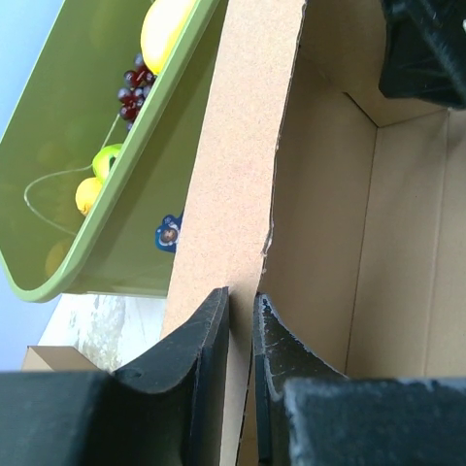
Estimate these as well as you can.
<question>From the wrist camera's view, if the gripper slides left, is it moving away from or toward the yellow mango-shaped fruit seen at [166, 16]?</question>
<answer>Toward.</answer>
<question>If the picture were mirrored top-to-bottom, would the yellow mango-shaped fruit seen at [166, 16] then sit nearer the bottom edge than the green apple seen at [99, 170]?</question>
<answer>Yes.</answer>
